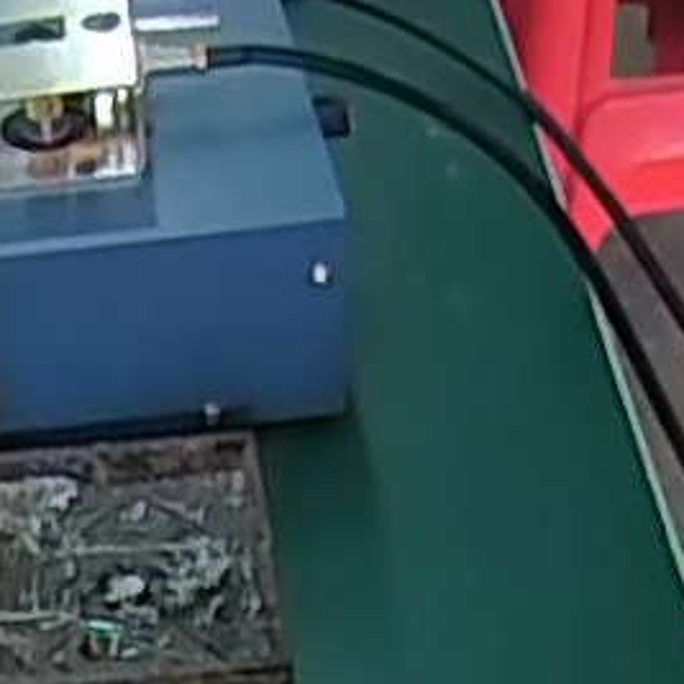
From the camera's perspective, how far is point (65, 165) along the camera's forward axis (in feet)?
1.435

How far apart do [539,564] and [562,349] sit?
0.266 feet

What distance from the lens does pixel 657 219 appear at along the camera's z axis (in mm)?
1600

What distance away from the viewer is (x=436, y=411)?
0.471m

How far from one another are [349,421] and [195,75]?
0.096 m

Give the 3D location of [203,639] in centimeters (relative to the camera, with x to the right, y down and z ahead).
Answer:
(-3.1, 6.7, 39.9)

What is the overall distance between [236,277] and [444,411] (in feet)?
0.264

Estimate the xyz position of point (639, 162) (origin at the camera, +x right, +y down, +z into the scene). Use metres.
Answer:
(0.260, -0.158, 1.596)

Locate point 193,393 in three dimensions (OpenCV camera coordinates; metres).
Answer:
(-0.037, 0.013, 0.441)

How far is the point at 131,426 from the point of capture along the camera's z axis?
44.2cm

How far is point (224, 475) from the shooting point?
43.4 centimetres

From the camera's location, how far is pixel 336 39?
0.593 meters

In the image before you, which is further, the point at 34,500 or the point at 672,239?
the point at 672,239

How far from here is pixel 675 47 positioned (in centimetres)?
200.8

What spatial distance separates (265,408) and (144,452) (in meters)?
0.034

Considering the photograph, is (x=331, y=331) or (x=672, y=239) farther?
(x=672, y=239)

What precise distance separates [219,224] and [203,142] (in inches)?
1.45

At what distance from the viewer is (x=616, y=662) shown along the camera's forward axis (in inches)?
16.29

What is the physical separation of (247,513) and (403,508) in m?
0.042

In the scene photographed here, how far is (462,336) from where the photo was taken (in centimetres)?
49.3

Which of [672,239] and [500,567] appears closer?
[500,567]
